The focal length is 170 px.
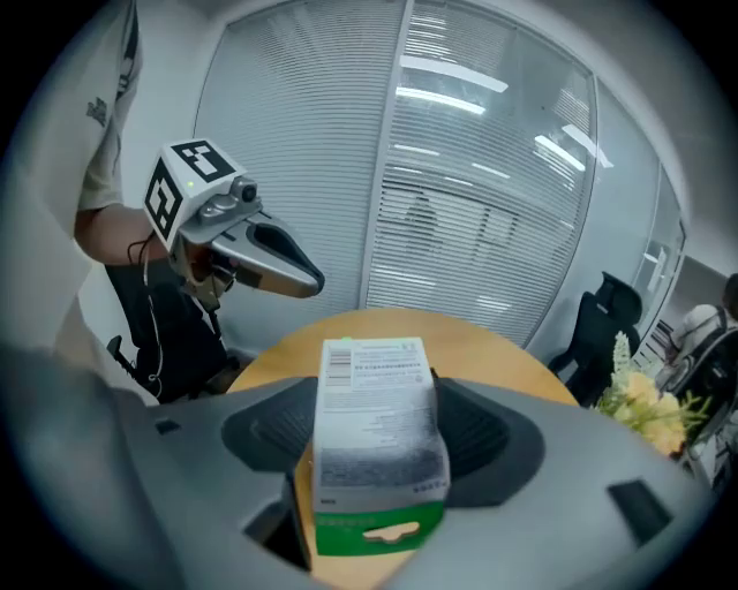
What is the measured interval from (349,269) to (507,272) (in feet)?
2.613

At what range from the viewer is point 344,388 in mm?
93

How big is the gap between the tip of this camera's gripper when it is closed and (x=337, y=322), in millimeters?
504

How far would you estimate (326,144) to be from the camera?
0.561m

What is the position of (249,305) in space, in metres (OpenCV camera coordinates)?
(-0.777, 0.081, 0.966)

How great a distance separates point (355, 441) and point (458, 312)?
941 millimetres

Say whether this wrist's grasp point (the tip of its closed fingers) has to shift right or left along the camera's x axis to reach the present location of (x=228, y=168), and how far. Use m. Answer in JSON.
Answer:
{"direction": "left", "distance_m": 0.139}

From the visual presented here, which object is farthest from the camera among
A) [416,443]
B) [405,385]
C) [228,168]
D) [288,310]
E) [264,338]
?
[264,338]

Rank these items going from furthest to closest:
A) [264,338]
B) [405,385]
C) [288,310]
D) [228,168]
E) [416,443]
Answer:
[264,338] > [288,310] > [228,168] > [405,385] > [416,443]

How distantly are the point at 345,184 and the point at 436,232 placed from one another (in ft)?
1.404

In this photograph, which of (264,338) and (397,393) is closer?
(397,393)

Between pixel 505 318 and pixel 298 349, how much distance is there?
108.5 centimetres

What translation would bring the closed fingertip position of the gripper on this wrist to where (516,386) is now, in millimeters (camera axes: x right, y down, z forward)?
(460, 243, 312)

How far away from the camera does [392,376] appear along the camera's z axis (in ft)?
0.323

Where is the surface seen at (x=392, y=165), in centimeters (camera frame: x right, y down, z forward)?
(7.7, -49.8, 58.7)

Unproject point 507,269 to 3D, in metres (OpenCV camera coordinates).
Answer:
(0.680, -0.121, 0.745)

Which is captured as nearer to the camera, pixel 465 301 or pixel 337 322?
pixel 337 322

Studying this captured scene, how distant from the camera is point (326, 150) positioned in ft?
1.880

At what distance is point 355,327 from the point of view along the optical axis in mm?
585

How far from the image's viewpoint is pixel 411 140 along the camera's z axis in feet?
1.753

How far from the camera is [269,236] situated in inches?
6.61

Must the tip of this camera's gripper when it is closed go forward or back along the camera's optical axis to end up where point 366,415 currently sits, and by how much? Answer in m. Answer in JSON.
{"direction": "back", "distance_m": 0.024}

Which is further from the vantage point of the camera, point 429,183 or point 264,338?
point 264,338

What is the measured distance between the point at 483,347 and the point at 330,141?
3.304ft

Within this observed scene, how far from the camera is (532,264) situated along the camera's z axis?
715 millimetres

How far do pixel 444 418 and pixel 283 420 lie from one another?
79 millimetres

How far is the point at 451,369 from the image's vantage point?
48.0cm
